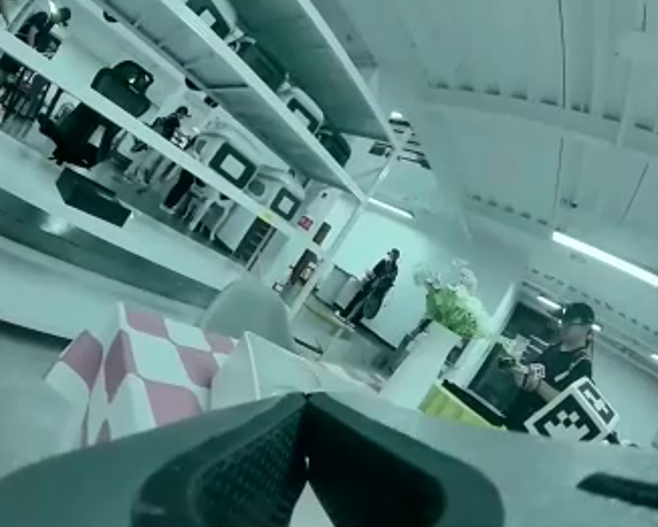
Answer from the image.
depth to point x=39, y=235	1.3 metres
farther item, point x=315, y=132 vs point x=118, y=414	point x=315, y=132
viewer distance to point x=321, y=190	2.0 metres
